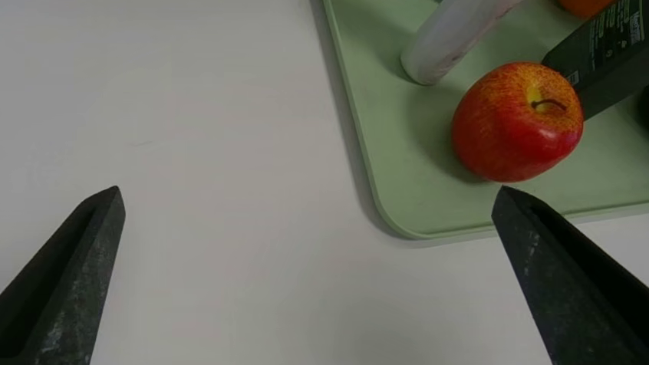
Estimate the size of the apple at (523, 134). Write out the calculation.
True size ≈ 7.4 cm
Opposite edges: (484, 76), (547, 170)
Size in pixels = sqrt((547 - 484)^2 + (170 - 76)^2) = 113 px
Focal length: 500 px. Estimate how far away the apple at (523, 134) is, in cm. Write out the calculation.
Distance = focal length * true size / size in pixels = 500 * 7.4 / 113 = 32.7 cm
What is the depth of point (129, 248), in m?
0.30
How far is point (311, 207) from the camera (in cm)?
33.6
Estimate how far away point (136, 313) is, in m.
0.29
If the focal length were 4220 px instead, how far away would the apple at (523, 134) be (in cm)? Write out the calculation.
Distance = focal length * true size / size in pixels = 4220 * 7.4 / 113 = 276.4 cm
